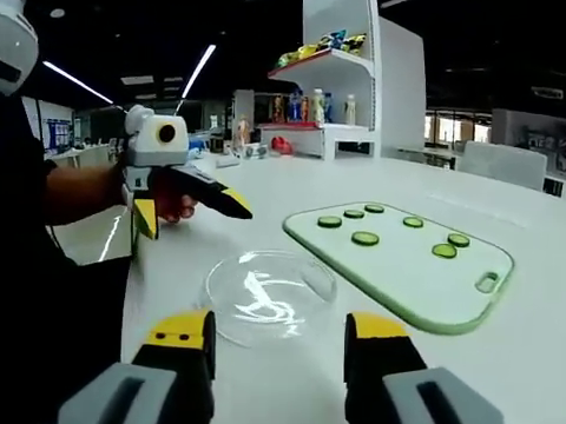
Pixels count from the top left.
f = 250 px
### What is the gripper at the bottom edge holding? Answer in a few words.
Nothing

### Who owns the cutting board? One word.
Unknown

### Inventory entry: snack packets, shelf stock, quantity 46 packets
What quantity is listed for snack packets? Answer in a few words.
46 packets

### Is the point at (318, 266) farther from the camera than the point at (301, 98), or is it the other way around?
The point at (301, 98).

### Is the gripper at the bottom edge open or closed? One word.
Open

